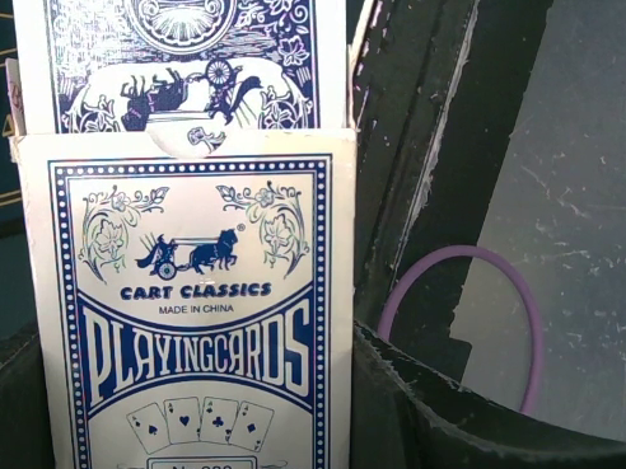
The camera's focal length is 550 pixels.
the spot at pixel (485, 170) depth estimate: 0.378 meters
sensor-to-blue-backed playing card at (176, 20) distance: 0.102 meters
3D dist the blue-backed playing card at (176, 20) to the spot at pixel (582, 296): 0.373 meters
distance camera to the blue-and-white cardboard playing-card box at (195, 352): 0.109 meters
depth at the spot at pixel (132, 42): 0.101 meters
camera range to the spot at pixel (225, 64): 0.105 meters
depth at the spot at pixel (337, 148): 0.109 meters
more distant: the spot at pixel (582, 296) or the spot at pixel (71, 216): The spot at pixel (582, 296)
